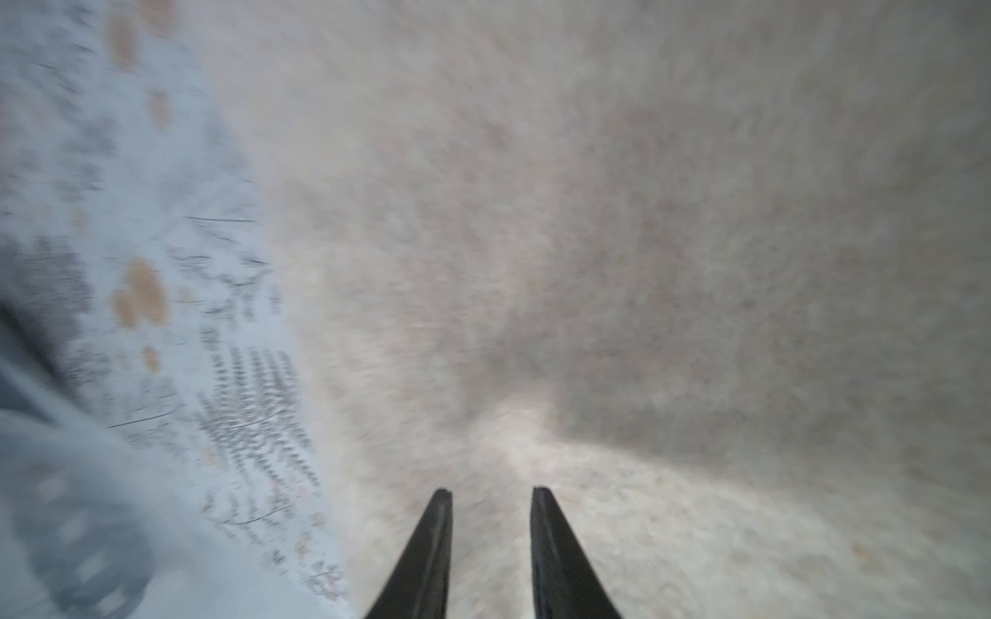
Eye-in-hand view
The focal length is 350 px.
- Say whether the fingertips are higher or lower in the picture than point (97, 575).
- higher
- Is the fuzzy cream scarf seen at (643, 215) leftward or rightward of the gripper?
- right
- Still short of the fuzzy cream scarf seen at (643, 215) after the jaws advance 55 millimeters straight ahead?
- no
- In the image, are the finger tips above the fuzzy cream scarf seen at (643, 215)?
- no
